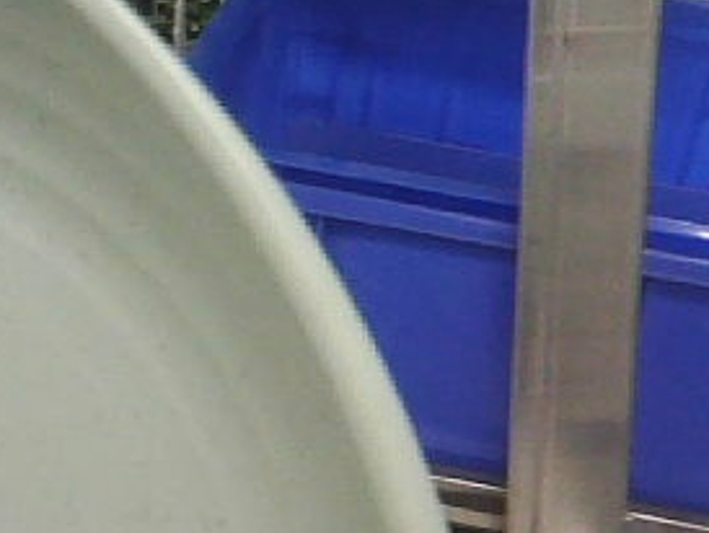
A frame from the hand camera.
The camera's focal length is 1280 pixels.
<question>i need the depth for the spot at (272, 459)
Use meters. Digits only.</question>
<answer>0.132</answer>
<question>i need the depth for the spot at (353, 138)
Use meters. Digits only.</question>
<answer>0.973</answer>
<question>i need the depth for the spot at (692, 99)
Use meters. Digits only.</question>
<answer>0.932</answer>
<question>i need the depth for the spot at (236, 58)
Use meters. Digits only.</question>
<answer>0.874</answer>
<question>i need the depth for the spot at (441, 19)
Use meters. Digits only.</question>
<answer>0.971</answer>
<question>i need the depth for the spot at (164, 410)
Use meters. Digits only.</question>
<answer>0.144</answer>
